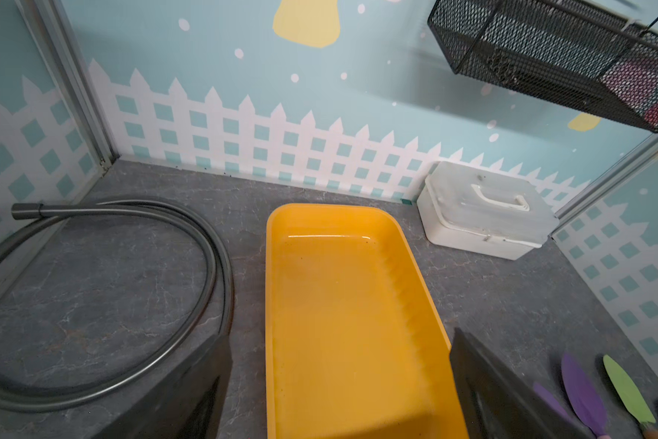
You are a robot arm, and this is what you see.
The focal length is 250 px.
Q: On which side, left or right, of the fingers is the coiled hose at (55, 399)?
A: It's left for the coiled hose at (55, 399).
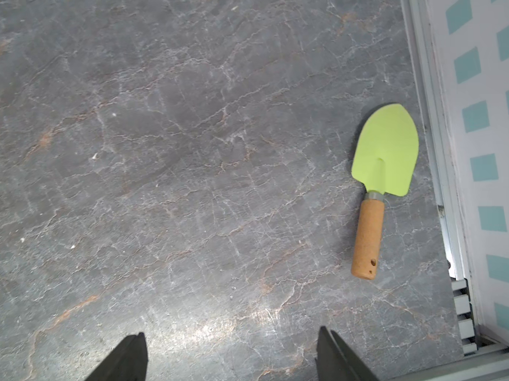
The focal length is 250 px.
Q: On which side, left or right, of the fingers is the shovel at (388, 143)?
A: It's right for the shovel at (388, 143).
